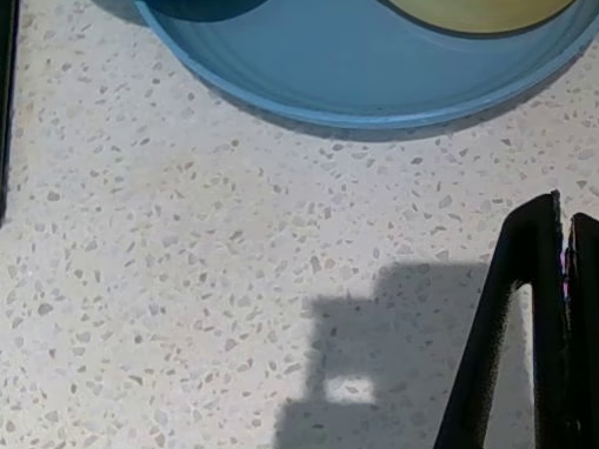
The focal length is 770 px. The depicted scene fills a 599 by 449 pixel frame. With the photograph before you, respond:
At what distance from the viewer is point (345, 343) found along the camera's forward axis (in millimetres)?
257

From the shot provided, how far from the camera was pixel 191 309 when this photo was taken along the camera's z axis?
272 millimetres

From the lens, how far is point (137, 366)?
26.8 cm

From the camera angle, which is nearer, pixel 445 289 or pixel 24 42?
pixel 445 289

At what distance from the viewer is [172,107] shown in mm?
307

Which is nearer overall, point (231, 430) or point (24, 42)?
point (231, 430)

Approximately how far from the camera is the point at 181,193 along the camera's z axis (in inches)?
11.45

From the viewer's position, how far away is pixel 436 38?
0.962 ft

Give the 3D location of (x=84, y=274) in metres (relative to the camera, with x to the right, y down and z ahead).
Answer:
(-0.071, 0.018, 0.285)

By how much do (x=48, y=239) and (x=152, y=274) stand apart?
0.040 metres

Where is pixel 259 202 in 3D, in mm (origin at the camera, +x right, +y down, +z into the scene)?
(-13, -8, 284)

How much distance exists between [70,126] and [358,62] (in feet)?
0.356

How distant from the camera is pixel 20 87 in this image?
32.1 centimetres

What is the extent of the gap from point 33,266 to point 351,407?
12.1cm

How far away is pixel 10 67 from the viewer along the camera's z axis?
326 millimetres

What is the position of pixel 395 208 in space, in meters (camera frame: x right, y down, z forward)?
(0.035, -0.006, 0.273)

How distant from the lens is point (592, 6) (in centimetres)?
28.2

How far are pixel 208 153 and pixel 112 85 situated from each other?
49 millimetres

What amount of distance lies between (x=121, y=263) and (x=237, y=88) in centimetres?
7.2

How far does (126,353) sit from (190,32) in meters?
0.120
